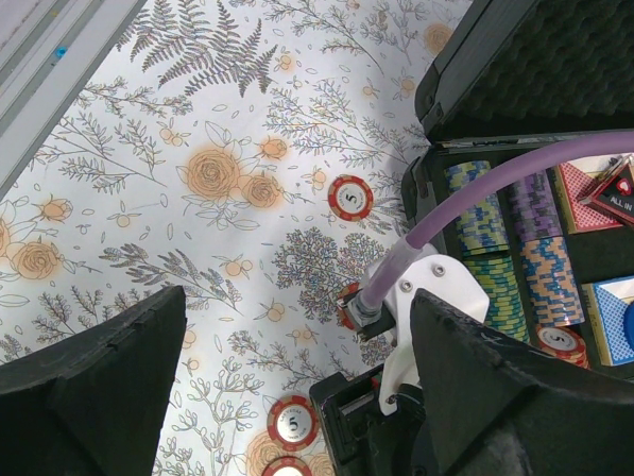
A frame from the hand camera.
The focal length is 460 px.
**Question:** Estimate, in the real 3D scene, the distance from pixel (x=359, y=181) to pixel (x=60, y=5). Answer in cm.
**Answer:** Somewhere around 30.0 centimeters.

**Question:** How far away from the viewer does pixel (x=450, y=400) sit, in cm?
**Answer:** Close to 10.8 centimeters.

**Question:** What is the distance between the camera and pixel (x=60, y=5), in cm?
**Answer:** Maybe 38.4 centimeters.

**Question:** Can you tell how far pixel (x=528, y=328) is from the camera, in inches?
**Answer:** Depth: 13.9 inches.

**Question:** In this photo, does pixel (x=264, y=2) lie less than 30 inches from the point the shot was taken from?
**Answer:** yep

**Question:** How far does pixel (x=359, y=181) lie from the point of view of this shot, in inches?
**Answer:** Pixel (x=359, y=181) sits about 15.5 inches away.

